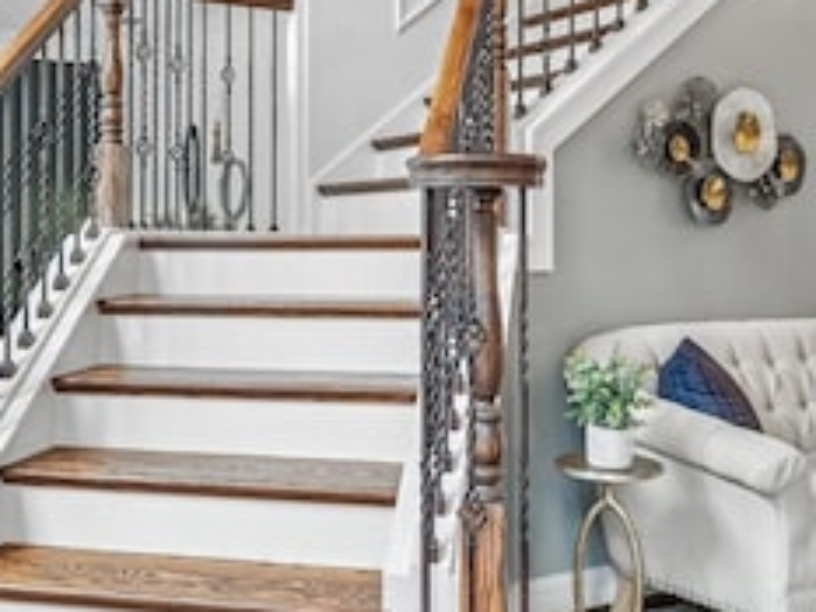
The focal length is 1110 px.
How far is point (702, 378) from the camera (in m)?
3.287
